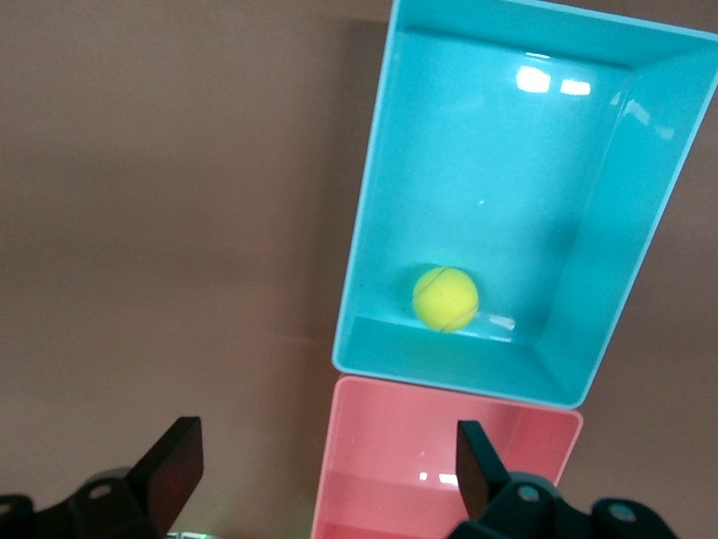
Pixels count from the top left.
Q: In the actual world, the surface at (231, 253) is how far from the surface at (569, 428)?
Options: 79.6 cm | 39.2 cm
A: 39.2 cm
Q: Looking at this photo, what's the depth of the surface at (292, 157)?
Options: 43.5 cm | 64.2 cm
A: 43.5 cm
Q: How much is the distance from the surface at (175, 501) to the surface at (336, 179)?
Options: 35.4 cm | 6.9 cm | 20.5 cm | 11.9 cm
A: 35.4 cm
